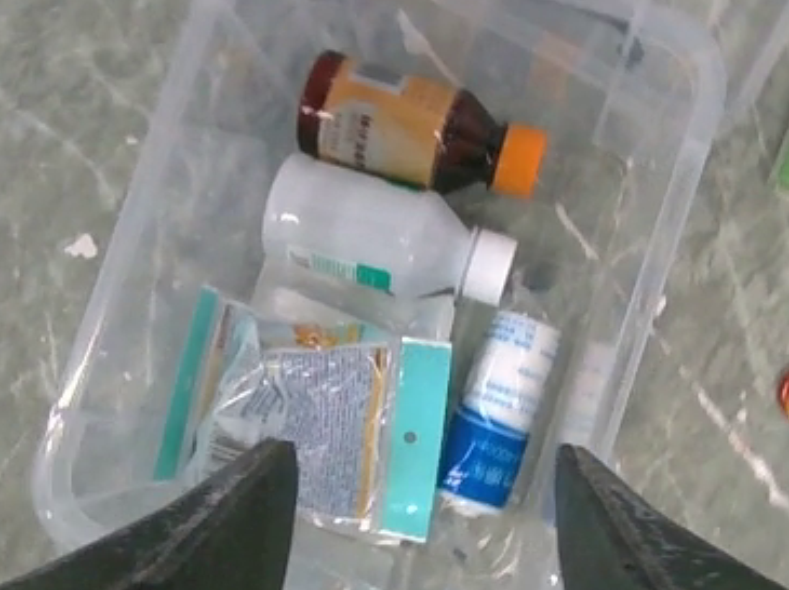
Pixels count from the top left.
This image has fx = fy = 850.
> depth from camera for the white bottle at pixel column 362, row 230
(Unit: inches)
13.2
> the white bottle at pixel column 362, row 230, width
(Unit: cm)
4.1
